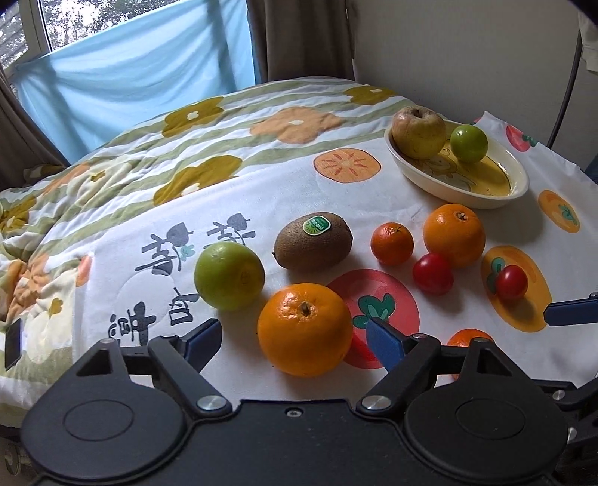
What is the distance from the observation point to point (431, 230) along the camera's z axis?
0.697ft

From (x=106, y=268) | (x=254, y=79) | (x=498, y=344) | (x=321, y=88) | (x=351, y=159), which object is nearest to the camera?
(x=498, y=344)

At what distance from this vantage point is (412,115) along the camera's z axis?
28.1 cm

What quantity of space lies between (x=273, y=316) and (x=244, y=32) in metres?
1.58

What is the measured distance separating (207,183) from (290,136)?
287mm

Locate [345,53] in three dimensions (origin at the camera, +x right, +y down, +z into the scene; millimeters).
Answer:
(280, -1106, 1179)

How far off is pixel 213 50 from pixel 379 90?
900 millimetres

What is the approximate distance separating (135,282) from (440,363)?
26.4 centimetres

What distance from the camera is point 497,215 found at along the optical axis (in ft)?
0.84

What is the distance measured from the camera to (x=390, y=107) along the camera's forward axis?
0.82 metres

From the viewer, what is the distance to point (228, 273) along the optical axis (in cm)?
19.1

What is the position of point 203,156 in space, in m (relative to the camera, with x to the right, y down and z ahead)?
(-0.260, -0.295, 0.733)

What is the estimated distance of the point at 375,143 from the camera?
36.3 centimetres

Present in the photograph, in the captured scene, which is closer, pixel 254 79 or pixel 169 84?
pixel 169 84

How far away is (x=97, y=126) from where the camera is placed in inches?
43.04

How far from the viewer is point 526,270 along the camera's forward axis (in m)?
0.21

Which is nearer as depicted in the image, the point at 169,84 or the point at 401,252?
the point at 401,252

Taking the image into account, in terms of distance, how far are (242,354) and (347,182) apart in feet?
0.72

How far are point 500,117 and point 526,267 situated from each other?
0.84m

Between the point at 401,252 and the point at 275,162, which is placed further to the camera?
the point at 275,162

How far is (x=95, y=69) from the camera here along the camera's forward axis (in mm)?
880

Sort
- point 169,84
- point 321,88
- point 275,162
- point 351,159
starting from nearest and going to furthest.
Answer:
point 351,159
point 275,162
point 321,88
point 169,84

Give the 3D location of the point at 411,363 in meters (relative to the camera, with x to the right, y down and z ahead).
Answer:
(0.037, 0.033, 0.079)
